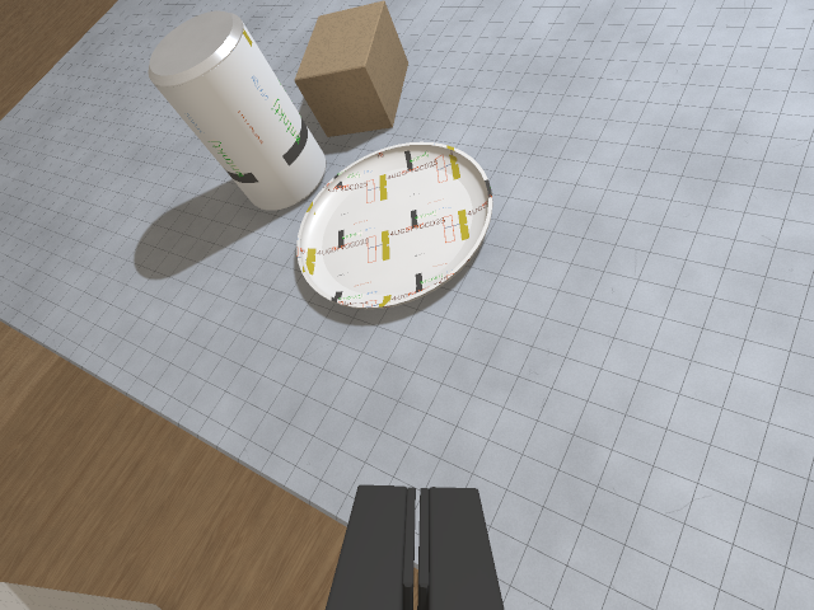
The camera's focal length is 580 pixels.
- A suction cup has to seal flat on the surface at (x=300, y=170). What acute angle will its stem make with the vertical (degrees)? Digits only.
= 90
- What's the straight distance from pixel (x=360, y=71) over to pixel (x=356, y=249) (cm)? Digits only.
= 12.4
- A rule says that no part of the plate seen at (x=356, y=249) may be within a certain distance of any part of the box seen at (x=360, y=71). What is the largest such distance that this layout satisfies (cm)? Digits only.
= 3.3
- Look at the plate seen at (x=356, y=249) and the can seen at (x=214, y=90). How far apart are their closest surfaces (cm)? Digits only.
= 1.5
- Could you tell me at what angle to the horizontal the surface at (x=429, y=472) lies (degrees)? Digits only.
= 0
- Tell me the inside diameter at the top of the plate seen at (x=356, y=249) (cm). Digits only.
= 12.9
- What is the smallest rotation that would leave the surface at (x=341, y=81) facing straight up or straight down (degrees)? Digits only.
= 90
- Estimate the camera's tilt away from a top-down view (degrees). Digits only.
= 37
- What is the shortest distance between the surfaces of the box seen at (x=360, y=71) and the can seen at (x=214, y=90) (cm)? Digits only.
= 1.4
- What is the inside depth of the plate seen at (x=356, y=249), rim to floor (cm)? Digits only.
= 0.9
